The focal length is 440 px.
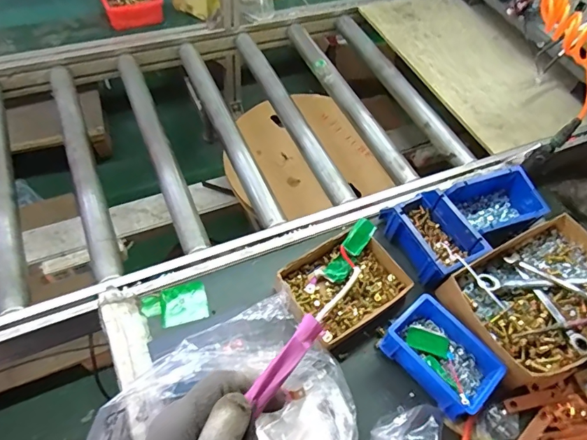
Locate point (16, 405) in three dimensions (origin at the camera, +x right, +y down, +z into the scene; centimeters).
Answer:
(-77.4, 51.8, 122.8)

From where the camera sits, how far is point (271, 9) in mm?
1191

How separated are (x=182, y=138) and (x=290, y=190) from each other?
0.971 m

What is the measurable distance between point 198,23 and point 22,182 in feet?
3.113

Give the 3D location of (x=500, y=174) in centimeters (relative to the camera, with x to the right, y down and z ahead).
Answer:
(36.5, -8.0, 77.1)

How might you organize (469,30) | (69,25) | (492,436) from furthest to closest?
(469,30)
(69,25)
(492,436)

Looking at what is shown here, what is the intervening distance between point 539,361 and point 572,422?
3.74 inches

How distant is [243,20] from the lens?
1174 mm

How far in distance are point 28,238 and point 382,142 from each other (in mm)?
809

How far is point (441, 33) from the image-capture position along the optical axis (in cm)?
119.5

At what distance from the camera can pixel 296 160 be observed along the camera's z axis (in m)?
1.097

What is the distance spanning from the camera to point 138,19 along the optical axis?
3.544 feet

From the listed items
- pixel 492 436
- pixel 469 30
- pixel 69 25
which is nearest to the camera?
pixel 492 436

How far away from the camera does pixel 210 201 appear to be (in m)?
1.091

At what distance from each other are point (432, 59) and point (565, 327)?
0.760 metres

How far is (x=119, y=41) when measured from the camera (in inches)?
40.95

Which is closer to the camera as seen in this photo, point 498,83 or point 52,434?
point 498,83

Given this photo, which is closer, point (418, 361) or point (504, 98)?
point (418, 361)

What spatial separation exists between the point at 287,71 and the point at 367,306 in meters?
1.649

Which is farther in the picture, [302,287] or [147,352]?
[302,287]

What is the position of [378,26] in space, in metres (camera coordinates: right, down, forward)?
(0.232, -0.526, 1.191)

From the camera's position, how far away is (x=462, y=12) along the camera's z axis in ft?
4.100

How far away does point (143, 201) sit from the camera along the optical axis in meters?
1.085
